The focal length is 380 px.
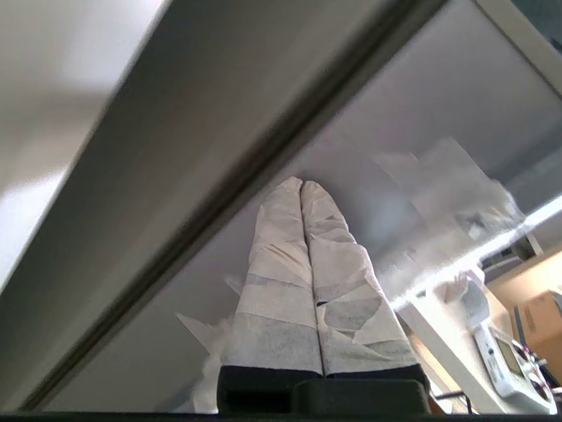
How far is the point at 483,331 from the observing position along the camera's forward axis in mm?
788

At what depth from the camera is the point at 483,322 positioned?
31.52 inches

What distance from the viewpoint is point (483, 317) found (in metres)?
0.81

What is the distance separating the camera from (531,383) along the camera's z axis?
0.75 metres

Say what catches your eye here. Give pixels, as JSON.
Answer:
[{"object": "dark edge strip", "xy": [230, 194]}]

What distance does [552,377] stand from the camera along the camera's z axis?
34.79 inches

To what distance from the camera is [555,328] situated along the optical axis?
865 mm
